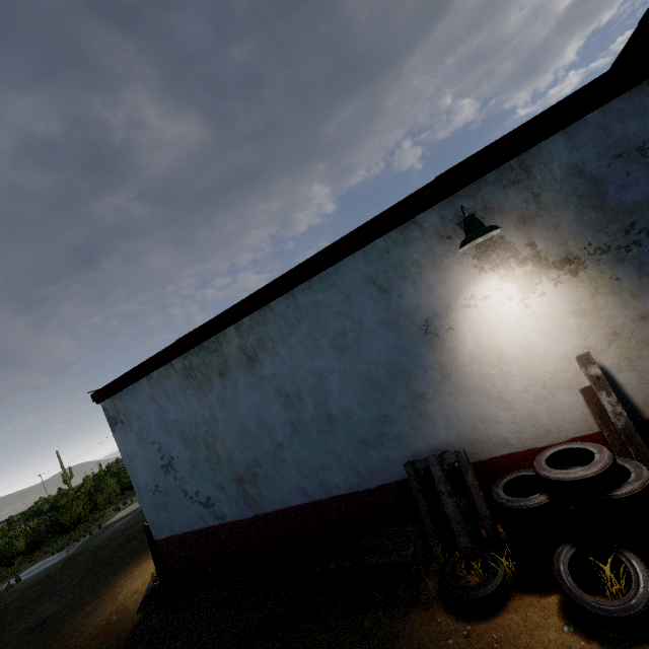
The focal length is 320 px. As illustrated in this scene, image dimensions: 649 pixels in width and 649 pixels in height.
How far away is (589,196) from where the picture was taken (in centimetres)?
344

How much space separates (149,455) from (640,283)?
8274mm

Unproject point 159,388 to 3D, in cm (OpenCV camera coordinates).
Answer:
(-324, 127, 638)

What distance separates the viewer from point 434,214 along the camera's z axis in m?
4.06

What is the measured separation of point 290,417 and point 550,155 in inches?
189

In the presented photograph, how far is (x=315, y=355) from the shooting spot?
4934mm

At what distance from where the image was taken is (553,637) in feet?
8.80

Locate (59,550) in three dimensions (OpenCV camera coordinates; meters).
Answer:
(-14.12, 12.02, 17.28)

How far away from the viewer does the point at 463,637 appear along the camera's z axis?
118 inches

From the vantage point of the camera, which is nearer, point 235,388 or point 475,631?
point 475,631

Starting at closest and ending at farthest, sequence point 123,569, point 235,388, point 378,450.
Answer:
point 378,450 → point 235,388 → point 123,569

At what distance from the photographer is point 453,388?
419cm

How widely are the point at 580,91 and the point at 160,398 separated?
763 centimetres

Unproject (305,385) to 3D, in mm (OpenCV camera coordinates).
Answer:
(-292, 956, 5059)

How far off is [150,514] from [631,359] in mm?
8588

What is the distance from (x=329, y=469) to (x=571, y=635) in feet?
10.2

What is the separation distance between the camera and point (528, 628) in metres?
2.84

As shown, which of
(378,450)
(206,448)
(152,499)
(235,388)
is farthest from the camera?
(152,499)

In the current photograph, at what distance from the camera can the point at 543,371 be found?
3.78m

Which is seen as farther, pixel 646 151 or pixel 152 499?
pixel 152 499

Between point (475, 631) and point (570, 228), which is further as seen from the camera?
point (570, 228)

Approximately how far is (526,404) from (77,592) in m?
12.6

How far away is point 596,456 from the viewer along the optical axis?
306cm
